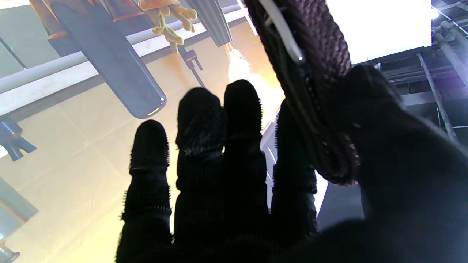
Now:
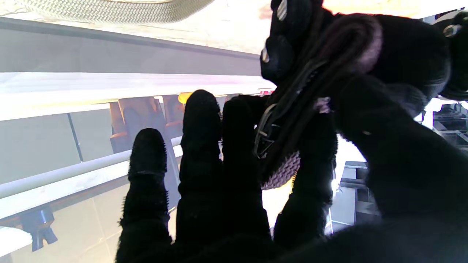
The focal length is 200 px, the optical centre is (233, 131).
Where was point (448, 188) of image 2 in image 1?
on the gripper
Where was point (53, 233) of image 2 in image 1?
[29, 143]
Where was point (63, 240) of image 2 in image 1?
[43, 147]
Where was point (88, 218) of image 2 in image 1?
[62, 125]
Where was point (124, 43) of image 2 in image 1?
out of view
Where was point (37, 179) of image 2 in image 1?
out of view
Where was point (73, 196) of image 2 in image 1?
[33, 105]
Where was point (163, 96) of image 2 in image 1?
out of view
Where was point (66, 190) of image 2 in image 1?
[21, 99]
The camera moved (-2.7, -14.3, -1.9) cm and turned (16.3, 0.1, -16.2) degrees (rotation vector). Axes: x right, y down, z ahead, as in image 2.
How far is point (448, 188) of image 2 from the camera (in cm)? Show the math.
Match in image 1: it moves with the camera, so can't triangulate
Estimated depth ≈ 4.6 cm
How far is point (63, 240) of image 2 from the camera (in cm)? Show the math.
Match in image 1: (43, 147)
Lens distortion: small
With the camera's turn undone = (43, 147) rotated by (-16.3, -0.1, 16.2) degrees = (33, 149)
Shift in y = 149 − 240 = -91 px
Pixels from centre = 149 − 131 = 18 px
Depth = (focal length × move down − pixels from centre × move ahead) ÷ shift = (200 × (-14.3) − 18 × (-1.9)) ÷ (-91) = (-2860 − (-34.2)) ÷ (-91) = -2825.8 ÷ (-91) = 31.1 cm
